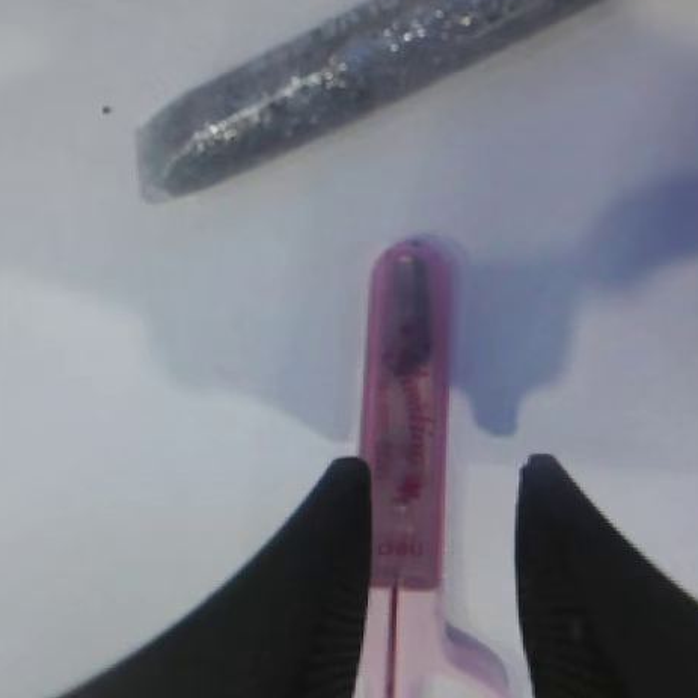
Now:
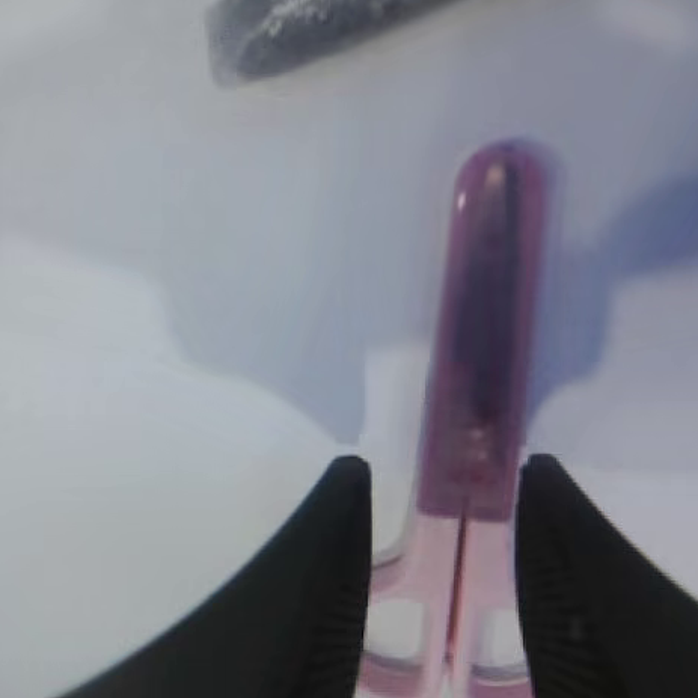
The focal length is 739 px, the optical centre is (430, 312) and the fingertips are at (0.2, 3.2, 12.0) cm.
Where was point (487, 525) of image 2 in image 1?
[417, 594]
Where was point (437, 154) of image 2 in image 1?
[353, 251]
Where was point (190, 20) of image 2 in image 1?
[124, 140]
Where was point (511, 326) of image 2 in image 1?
[428, 404]
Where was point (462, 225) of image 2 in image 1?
[378, 314]
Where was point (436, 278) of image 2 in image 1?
[359, 362]
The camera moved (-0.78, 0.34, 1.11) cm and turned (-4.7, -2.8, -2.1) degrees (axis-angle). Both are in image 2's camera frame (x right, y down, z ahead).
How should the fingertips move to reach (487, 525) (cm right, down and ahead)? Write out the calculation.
In image 1: (417, 594)
Lens distortion: small
Without the rotation = (417, 594) rotated by (4.7, 2.8, 2.1) degrees = (444, 527)
Parallax in x = 444 - 487 = -43 px
Pixels from centre = 444 - 430 = 14 px
Depth = (focal length * move right - pixels from centre * move ahead) / parallax = (739 * (-0.78) - 14 * 1.11) / (-43) = (-576.42 - 15.54) / (-43) = -591.96 / (-43) = 13.8 cm
Right of the camera = (x - centre x) * depth / focal length = (487 - 430) * 13.8 / 739 = 1.1 cm
Down from the camera = (y - centre y) * depth / focal length = (525 - 312) * 13.8 / 739 = 4.0 cm
From the fingertips = (right, down, depth) - fingertips = (1.1, 4.0, 13.8) - (0.2, 3.2, 12.0) = (0.9, 0.8, 1.8) cm
Between the fingers? maybe
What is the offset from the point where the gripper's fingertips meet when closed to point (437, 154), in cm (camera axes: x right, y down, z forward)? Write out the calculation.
In image 1: (353, 251)
Lens distortion: small
Without the rotation = (353, 251) rotated by (4.7, 2.8, 2.1) degrees = (392, 188)
Parallax in x = 392 - 437 = -45 px
Pixels from centre = 392 - 430 = -38 px
Depth = (focal length * move right - pixels from centre * move ahead) / parallax = (739 * (-0.78) - (-38) * 1.11) / (-45) = (-576.42 - (-42.18)) / (-45) = -534.24 / (-45) = 11.9 cm
Right of the camera = (x - centre x) * depth / focal length = (437 - 430) * 11.9 / 739 = 0.1 cm
Down from the camera = (y - centre y) * depth / focal length = (154 - 312) * 11.9 / 739 = -2.5 cm
From the fingertips = (right, down, depth) - fingertips = (0.1, -2.5, 11.9) - (0.2, 3.2, 12.0) = (-0.1, -5.7, -0.1) cm
Between the fingers? no
